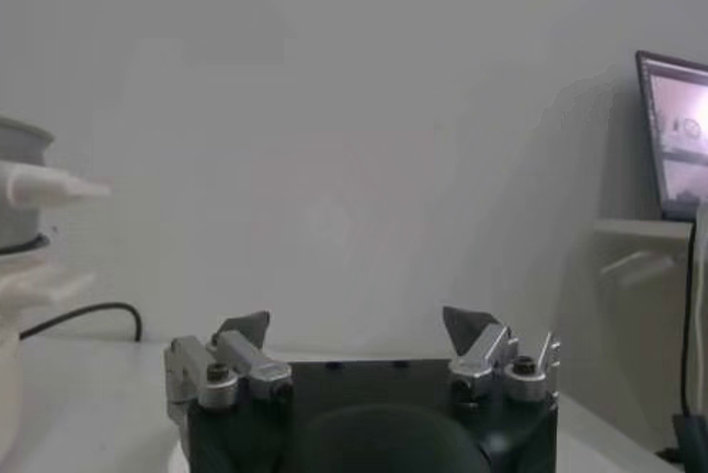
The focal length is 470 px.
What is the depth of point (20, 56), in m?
0.551
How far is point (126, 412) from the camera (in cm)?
40.4
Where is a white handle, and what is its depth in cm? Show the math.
Position in the image: (26, 187)
Edge pixels: (36, 208), (42, 166)
Size in pixels = sqrt((42 - 36)^2 + (208 - 166)^2) = 42 px
True size ≈ 2.4 cm
Distance = focal length * true size / size in pixels = 470 * 2.4 / 42 = 26.9 cm
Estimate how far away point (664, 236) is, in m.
0.569
